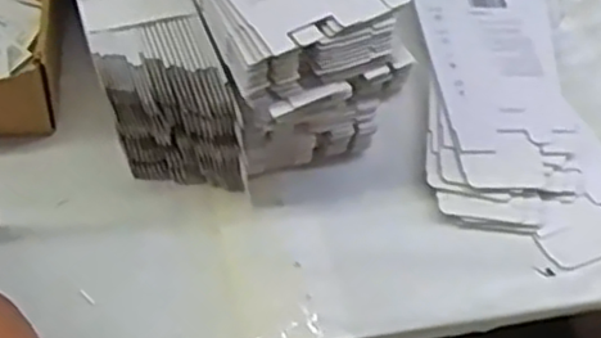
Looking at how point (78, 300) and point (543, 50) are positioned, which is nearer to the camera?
point (78, 300)

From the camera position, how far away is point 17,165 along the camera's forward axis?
0.569 meters

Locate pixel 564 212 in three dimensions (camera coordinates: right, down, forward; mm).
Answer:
(192, 32, 598)

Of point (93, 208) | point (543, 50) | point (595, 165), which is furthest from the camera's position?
point (543, 50)

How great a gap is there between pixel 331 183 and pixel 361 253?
0.061 meters

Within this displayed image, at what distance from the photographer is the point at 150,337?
50.6 cm

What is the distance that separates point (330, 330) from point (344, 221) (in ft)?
0.274

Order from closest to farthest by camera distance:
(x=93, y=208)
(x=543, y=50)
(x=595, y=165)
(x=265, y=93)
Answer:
(x=265, y=93) < (x=93, y=208) < (x=595, y=165) < (x=543, y=50)

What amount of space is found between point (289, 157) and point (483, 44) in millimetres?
201

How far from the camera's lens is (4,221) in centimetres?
54.3

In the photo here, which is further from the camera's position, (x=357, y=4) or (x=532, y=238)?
(x=532, y=238)

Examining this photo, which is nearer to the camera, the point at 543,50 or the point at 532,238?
the point at 532,238

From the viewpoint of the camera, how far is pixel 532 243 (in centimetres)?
57.8

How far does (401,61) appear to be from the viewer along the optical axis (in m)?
0.515

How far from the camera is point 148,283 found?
533mm

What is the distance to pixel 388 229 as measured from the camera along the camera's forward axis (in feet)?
1.894

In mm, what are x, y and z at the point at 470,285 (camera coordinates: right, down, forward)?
(117, 80, 560)

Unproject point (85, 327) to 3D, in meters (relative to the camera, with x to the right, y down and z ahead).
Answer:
(-0.136, 0.100, 0.508)

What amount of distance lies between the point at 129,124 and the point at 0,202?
0.348 feet

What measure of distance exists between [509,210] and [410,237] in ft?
0.246

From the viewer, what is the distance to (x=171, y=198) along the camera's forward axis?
0.577m

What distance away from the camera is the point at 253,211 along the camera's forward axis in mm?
572

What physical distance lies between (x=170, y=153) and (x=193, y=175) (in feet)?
0.087
